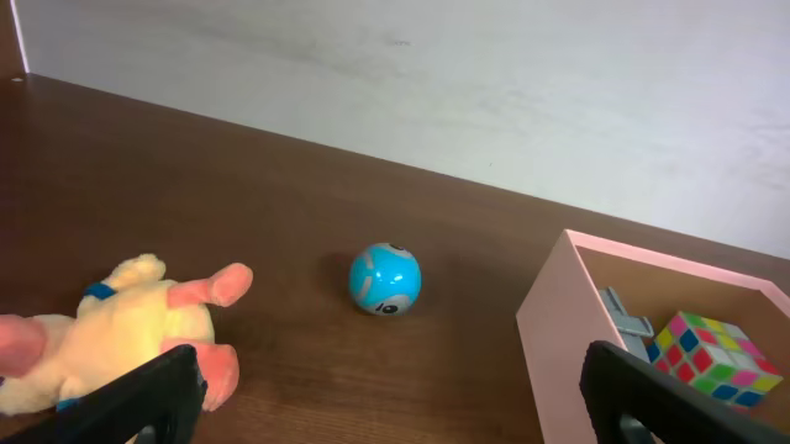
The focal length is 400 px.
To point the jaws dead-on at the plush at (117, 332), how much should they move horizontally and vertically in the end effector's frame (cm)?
left by 14.3 cm, down by 6.9 cm
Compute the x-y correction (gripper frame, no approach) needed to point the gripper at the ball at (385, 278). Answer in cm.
left by 0.8 cm, down by 10.2 cm
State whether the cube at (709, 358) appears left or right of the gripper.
right
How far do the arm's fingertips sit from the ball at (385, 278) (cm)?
21.5 cm
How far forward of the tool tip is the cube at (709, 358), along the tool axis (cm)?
16.2 cm
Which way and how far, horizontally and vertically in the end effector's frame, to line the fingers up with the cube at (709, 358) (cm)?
right by 24.5 cm, down by 15.9 cm
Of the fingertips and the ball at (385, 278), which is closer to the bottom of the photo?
the fingertips
